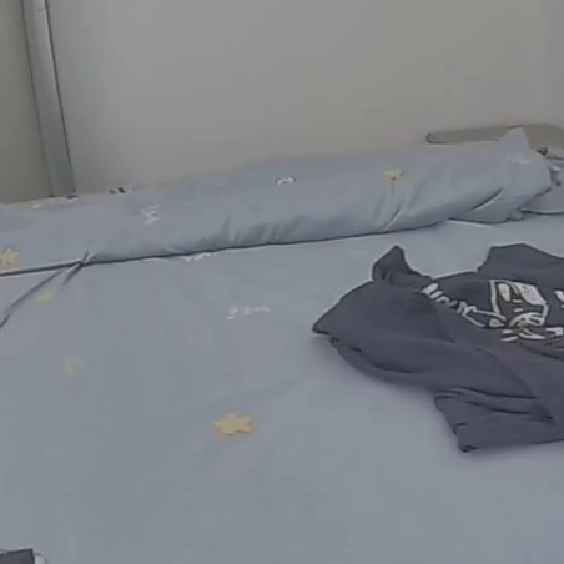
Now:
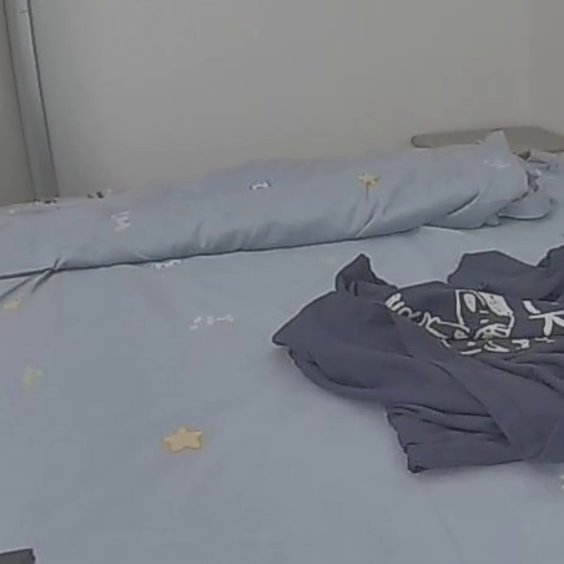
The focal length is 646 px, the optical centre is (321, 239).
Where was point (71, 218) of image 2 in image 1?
[98, 213]
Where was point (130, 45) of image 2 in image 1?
[147, 42]
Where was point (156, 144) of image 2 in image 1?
[173, 140]
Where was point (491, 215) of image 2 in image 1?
[514, 209]
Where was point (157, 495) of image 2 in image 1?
[213, 477]
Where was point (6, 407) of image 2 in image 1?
[51, 395]
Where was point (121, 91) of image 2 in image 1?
[138, 88]
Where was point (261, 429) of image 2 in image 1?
[309, 414]
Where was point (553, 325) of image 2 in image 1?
out of view
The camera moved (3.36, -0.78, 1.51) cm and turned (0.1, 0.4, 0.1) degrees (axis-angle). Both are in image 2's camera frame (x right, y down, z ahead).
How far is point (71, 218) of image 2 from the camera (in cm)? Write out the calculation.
Match in image 1: (98, 213)
Lens distortion: too large to triangulate
Depth ≈ 100.4 cm
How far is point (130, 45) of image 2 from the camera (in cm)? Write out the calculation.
Match in image 1: (147, 42)
Lens distortion: too large to triangulate
Depth ≈ 187.4 cm
